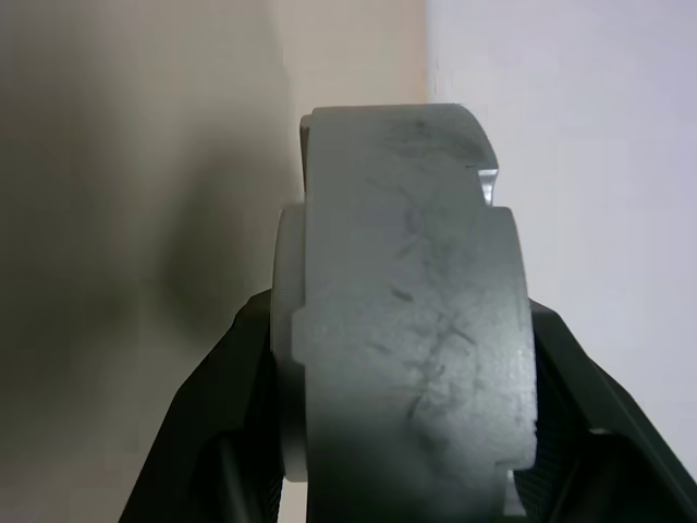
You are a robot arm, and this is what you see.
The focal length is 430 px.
Prompt: How far is the point at column 270, row 507 away from the point at column 367, row 157? In mm, please. Number only.
Response: 58

Prompt: If I'm looking through this camera, how far away is the point at column 351, row 202? In mm, please. Number only.
Response: 64

Prompt: Please estimate how far the point at column 307, row 254 lies from the point at column 334, row 226. In mm, please. Number only.
Response: 6

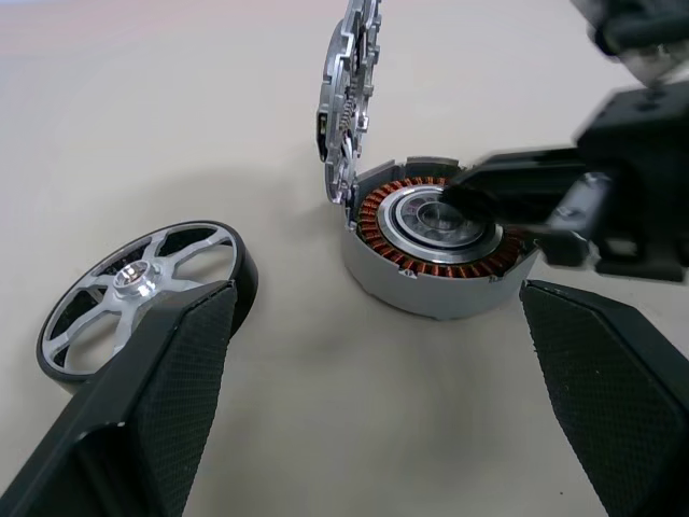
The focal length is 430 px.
Prompt: How far is the point at column 307, row 346 away from the point at column 401, row 301? In mm, please. Number only.
Response: 45

Prompt: If I'm looking through this camera, how far away is the point at column 172, row 222? In mm, please. Number only.
Response: 222

Prompt: Please estimate how far the point at column 356, row 42 lies from the point at column 172, row 222. In mm, please. Number only.
Response: 131

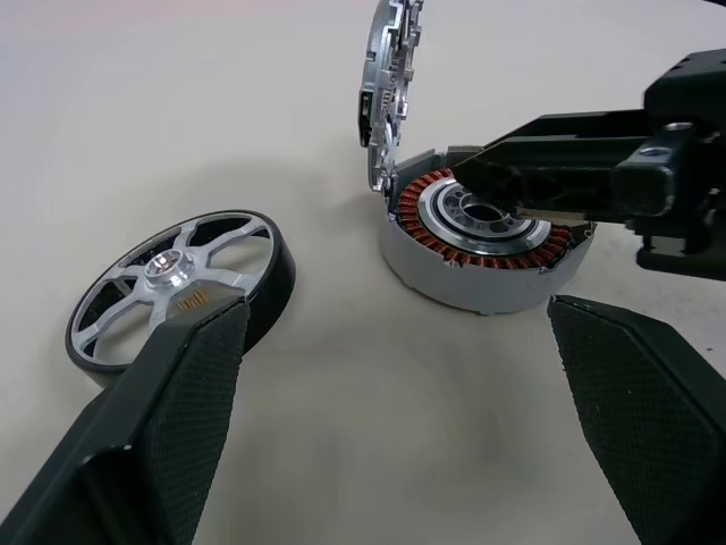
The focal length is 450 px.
Prompt: How far is the point at column 140, row 387 away from the point at column 428, row 336? In mm, please. Number only.
Response: 126

Prompt: If I'm looking through this camera, how far away is the point at column 715, row 208? In mm, please. Number only.
Response: 119

Prompt: Please estimate how far the point at column 294, row 288 lies from the point at column 715, row 208. In mm, please. Number only.
Response: 145

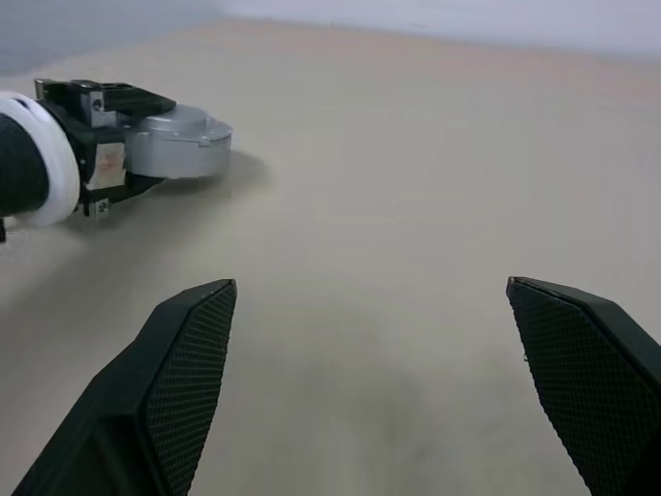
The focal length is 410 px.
Prompt: How far is the point at column 353, row 421 away from the point at column 158, row 128? In mm, please. Number only.
Response: 189

Prompt: If I'm looking through this camera, how far away is the point at column 198, row 310? In mm, please. Number only.
Response: 78

Prompt: Please estimate how far the point at column 555, row 296 lies from the point at column 147, row 195. In mm, please. Number only.
Response: 246

